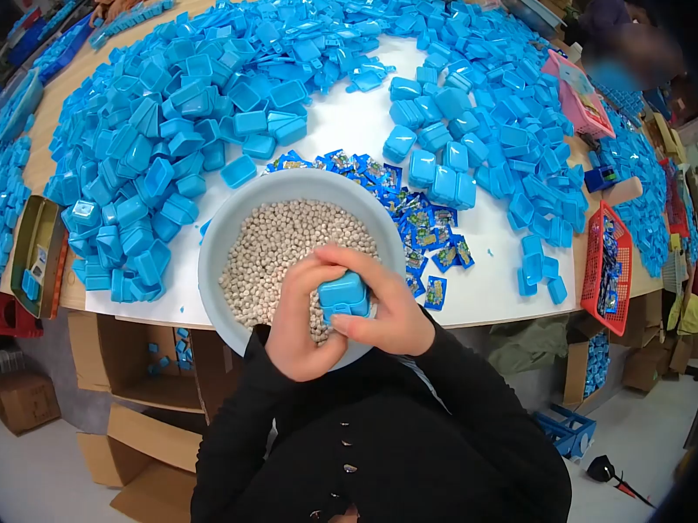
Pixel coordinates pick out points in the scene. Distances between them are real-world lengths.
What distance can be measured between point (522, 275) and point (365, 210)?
33.5cm

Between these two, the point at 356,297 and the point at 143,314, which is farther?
the point at 143,314

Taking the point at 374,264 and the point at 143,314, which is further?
the point at 143,314

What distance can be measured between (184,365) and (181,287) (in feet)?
2.698

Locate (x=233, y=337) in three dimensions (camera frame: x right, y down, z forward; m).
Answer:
(-0.144, 0.096, 0.305)

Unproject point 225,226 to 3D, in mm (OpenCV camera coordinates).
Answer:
(-159, -47, 322)

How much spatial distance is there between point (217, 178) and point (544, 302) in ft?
2.249

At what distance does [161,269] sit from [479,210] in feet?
1.891

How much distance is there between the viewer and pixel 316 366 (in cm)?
23.9

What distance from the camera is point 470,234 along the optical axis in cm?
45.2

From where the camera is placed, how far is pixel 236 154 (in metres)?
0.424

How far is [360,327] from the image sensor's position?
0.713 feet

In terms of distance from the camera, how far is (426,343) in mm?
250

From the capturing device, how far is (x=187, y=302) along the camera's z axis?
0.384 m

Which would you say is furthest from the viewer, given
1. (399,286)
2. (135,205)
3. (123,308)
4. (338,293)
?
(123,308)

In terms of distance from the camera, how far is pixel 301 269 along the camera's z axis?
23.2 cm

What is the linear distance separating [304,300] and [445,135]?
15.57 inches

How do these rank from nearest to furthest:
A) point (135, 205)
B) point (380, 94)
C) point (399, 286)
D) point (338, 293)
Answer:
1. point (338, 293)
2. point (399, 286)
3. point (135, 205)
4. point (380, 94)

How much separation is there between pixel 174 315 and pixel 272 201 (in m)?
0.254

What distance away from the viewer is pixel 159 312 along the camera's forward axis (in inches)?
14.71

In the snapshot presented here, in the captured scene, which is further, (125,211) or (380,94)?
(380,94)

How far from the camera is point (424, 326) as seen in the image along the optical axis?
250 millimetres

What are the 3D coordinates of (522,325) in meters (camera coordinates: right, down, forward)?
(0.715, 0.254, 0.910)
